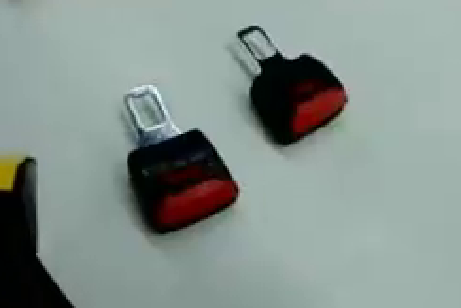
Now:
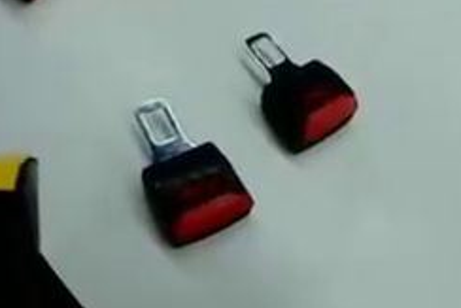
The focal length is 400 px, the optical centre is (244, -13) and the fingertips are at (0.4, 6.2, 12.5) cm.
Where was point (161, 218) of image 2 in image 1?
[145, 203]
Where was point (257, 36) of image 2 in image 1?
[249, 29]
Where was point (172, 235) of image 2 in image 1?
[156, 221]
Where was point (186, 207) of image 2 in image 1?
[171, 192]
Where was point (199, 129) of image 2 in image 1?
[186, 117]
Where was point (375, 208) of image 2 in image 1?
[364, 201]
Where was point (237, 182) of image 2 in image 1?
[222, 169]
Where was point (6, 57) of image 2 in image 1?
[1, 42]
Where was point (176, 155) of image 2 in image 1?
[162, 141]
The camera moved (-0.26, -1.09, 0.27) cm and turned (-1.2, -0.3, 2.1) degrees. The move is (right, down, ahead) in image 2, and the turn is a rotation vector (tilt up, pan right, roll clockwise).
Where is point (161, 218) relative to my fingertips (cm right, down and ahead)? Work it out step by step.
In image 1: (145, 203)
Lens distortion: too large to triangulate
Depth by eye: about 18.2 cm
Right of the camera: about -4.4 cm
Down from the camera: about 12.2 cm
Offset = (right, down, depth) - fingertips = (-4.4, 12.2, 18.2) - (0.4, 6.2, 12.5) = (-4.8, 6.0, 5.7) cm
Between the fingers? no
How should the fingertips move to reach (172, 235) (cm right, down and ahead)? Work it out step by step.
In image 1: (156, 221)
Lens distortion: too large to triangulate
Depth by eye: about 17.7 cm
Right of the camera: about -3.8 cm
Down from the camera: about 12.9 cm
Offset = (right, down, depth) - fingertips = (-3.8, 12.9, 17.7) - (0.4, 6.2, 12.5) = (-4.2, 6.7, 5.2) cm
Between the fingers? no
